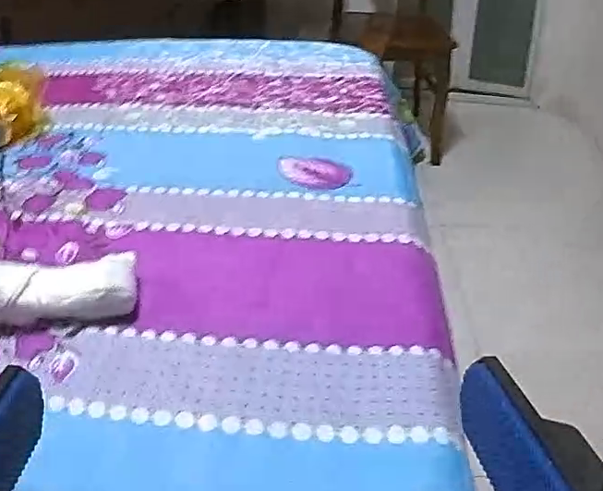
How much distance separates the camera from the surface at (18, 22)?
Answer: 102 cm or so.
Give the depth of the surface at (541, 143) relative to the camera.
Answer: Estimated at 196 cm.
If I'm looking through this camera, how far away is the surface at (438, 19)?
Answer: It's 214 cm away.
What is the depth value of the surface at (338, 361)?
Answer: Approximately 22 cm.
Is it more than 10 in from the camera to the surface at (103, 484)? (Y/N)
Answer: N
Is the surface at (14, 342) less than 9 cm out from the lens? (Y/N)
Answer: N
